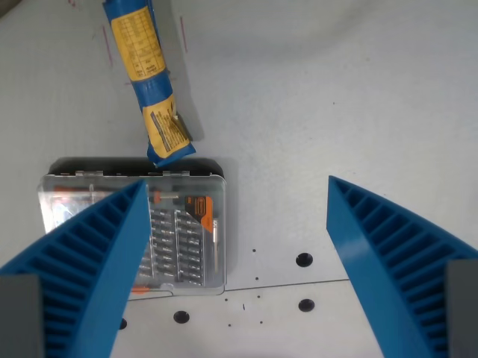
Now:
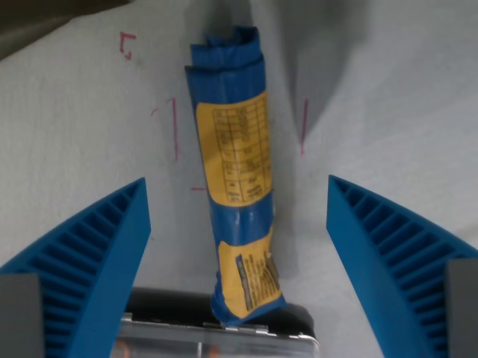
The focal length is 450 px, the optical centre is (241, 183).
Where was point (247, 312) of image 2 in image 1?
[167, 153]
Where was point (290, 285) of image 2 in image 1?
[201, 144]
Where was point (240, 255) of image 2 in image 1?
[152, 112]
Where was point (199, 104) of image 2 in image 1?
[111, 21]
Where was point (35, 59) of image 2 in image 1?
[22, 13]
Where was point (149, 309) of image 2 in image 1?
[115, 172]
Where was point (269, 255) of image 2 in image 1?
[176, 117]
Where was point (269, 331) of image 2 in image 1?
[190, 174]
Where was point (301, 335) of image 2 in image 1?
[211, 174]
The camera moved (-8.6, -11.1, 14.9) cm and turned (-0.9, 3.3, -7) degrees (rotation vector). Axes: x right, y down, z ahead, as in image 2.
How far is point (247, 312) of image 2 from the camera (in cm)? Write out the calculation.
Match in image 1: (167, 153)
Lens distortion: small
With the camera's turn undone = (167, 153) rotated by (0.9, -3.3, 7) degrees = (145, 135)
Shift in y = 135 - 312 = -177 px
Pixels from centre = 135 - 183 = -48 px
Depth = (focal length * move down - pixels from centre * move ahead) / shift = (450 * (-11.1) - (-48) * 14.9) / (-177) = (-4995 - (-715.2)) / (-177) = -4279.8 / (-177) = 24.2 cm
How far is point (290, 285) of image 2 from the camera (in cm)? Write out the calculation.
Match in image 1: (201, 144)
Lens distortion: small
With the camera's turn undone = (201, 144) rotated by (0.9, -3.3, 7) degrees = (180, 130)
Shift in y = 130 - 285 = -155 px
Pixels from centre = 130 - 183 = -53 px
Depth = (focal length * move down - pixels from centre * move ahead) / shift = (450 * (-11.1) - (-53) * 14.9) / (-155) = (-4995 - (-789.7)) / (-155) = -4205.3 / (-155) = 27.1 cm
